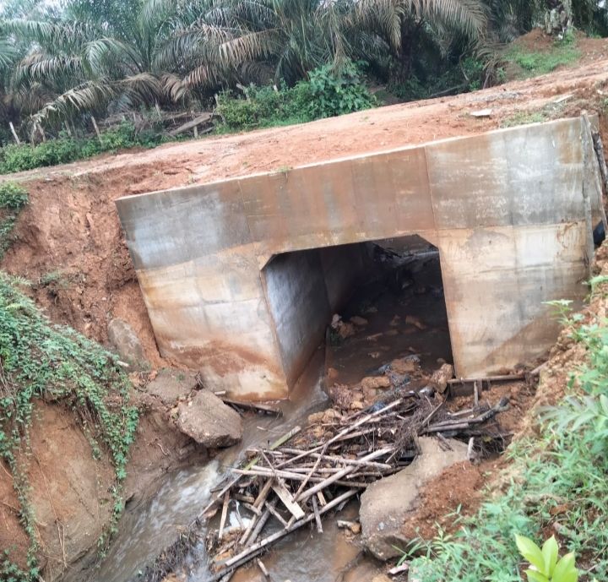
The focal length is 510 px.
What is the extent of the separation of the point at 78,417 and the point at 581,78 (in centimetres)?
1062

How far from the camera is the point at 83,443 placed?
779 centimetres

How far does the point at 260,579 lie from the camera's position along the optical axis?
6.42m

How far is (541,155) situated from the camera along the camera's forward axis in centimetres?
725

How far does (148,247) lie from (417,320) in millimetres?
6121

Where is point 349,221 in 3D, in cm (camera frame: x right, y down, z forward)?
(74, -113, 841)

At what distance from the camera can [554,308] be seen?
7855 mm

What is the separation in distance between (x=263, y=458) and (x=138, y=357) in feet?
11.2

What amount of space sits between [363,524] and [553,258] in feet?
15.2

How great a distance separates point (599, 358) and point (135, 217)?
8223 millimetres

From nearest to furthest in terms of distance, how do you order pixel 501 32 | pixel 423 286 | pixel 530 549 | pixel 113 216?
pixel 530 549 < pixel 113 216 < pixel 423 286 < pixel 501 32

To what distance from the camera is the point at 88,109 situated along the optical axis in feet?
48.3

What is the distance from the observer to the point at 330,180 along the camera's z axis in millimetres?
8328

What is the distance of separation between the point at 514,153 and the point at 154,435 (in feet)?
23.8

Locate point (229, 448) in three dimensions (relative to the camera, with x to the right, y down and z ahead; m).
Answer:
(-1.29, 2.73, 8.91)

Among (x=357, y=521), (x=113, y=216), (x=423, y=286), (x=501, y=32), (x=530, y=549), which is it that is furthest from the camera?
(x=501, y=32)

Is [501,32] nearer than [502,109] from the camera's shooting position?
No

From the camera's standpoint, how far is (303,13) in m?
14.8

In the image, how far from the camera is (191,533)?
23.8ft

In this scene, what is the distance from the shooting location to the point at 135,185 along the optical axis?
34.4 ft

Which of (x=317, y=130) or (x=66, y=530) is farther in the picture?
(x=317, y=130)

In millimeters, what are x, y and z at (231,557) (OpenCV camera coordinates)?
(-939, 3459, 6695)

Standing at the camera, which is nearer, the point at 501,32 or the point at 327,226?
the point at 327,226
